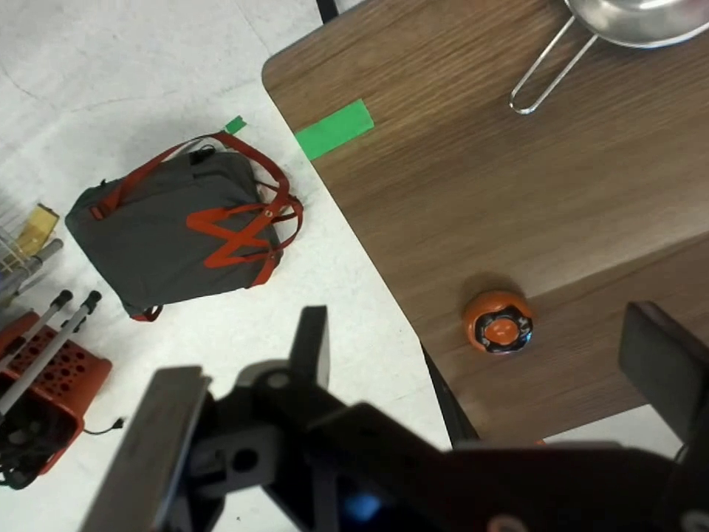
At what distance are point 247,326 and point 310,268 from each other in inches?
9.30

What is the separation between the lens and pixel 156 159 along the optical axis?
1068 millimetres

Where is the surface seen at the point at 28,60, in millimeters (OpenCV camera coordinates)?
(-649, -409, 1119)

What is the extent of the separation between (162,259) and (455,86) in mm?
852

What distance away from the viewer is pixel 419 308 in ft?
1.640

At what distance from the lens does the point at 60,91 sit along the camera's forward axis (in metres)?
1.142

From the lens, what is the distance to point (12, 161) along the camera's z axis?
4.013 feet

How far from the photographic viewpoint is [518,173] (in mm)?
431

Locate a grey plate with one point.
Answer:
[661, 18]

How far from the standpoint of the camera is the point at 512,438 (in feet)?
1.895

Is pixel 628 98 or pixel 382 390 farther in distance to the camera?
pixel 382 390

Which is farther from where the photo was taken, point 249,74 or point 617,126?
point 249,74

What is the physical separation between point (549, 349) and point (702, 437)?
45.1 cm

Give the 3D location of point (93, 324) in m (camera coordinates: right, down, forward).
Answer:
(-0.653, 0.146, 1.394)

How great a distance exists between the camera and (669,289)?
47.5cm

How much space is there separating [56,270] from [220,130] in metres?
0.558

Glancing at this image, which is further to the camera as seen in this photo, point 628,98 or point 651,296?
point 651,296

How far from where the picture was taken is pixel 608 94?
398mm
